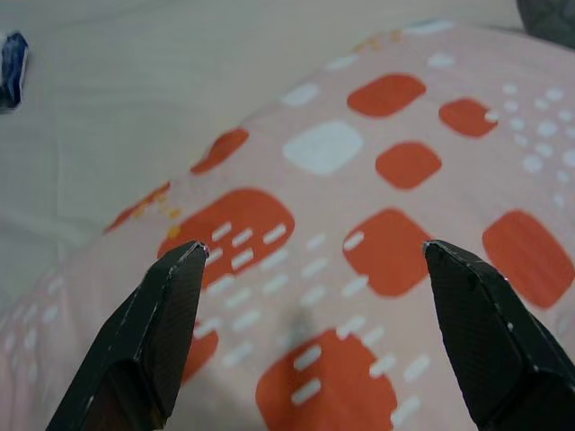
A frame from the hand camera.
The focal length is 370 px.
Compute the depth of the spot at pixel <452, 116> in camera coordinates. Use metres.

0.295 metres

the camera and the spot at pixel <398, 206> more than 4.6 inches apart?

yes

